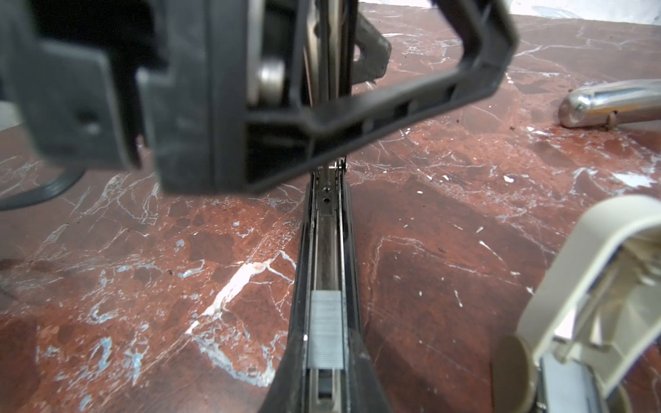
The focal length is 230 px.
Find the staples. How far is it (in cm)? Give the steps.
Position in the image: (326, 329)
Edge pixels: (309, 329), (343, 329)
Apparent span = 343 - 309 = 34 px
True span ≈ 1.2 cm
Distance from the camera = focal length · true span / apparent span = 230 · 1.2 / 34 = 8.1 cm
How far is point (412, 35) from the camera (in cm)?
38.0
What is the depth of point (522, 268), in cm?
12.7
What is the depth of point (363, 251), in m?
0.141
